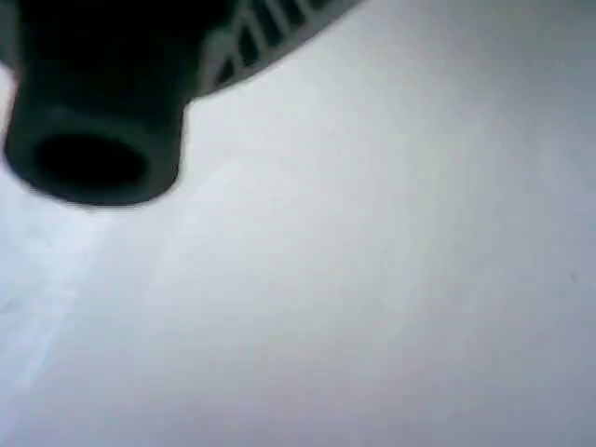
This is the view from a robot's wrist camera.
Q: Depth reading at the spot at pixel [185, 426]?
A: 232 mm
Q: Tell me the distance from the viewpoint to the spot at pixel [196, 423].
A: 233 mm
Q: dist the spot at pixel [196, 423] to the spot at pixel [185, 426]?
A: 6 mm
